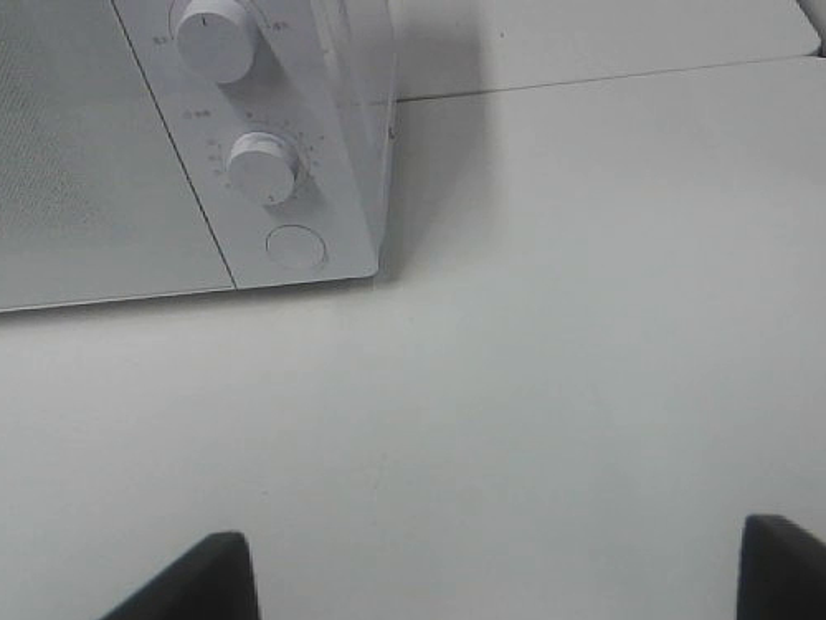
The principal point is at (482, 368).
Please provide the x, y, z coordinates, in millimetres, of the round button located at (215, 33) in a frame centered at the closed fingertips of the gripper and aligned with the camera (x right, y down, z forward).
-126, -189, 273
